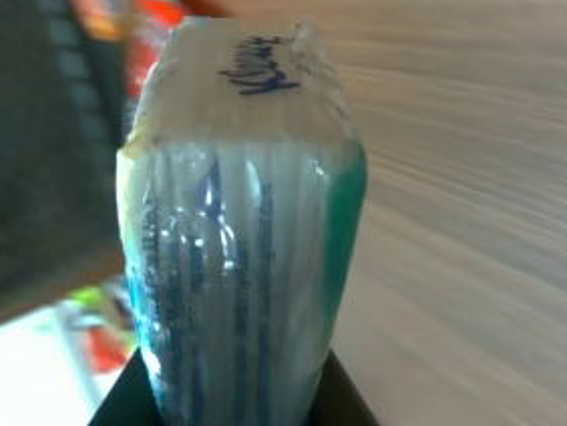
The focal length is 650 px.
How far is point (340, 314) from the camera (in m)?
0.376
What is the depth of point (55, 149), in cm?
69.7
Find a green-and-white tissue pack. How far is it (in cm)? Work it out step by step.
Position in the image: (240, 157)
Edges: (125, 249), (350, 249)
Apparent size = 350 - 125 = 225 px
Real size: about 2.2 cm
Depth = focal length * real size / apparent size = 650 * 2.2 / 225 = 6.4 cm
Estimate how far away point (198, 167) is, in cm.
6.1
